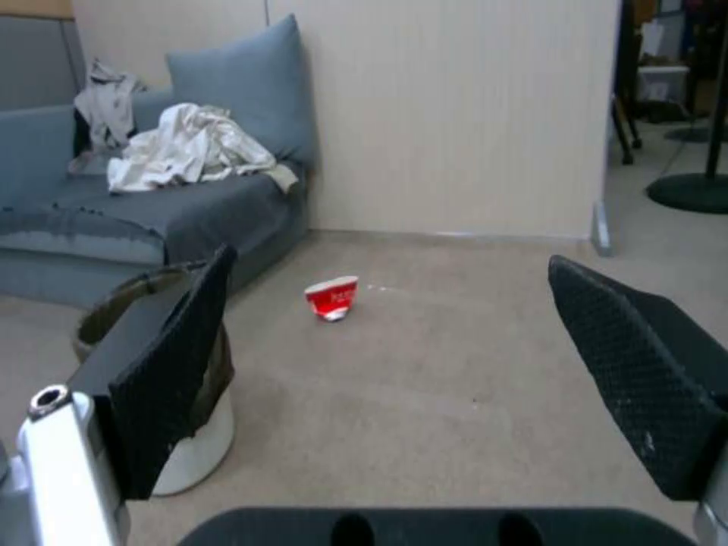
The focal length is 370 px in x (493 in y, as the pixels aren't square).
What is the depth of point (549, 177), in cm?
132.1
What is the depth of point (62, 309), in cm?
136.6
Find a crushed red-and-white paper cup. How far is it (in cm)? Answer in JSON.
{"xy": [330, 298], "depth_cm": 108.0}
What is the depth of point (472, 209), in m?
1.450
